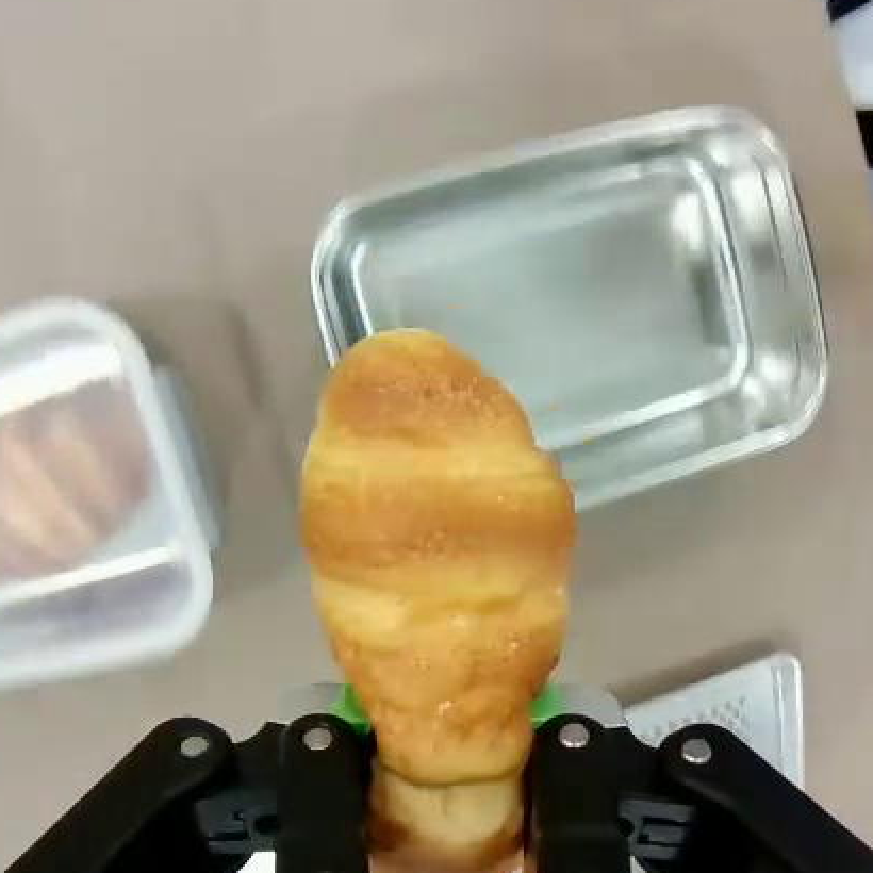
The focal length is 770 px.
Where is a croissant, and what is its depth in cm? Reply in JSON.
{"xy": [437, 541], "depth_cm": 10.2}
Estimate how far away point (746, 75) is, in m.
0.308
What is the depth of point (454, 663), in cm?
9.9
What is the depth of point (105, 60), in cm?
28.2
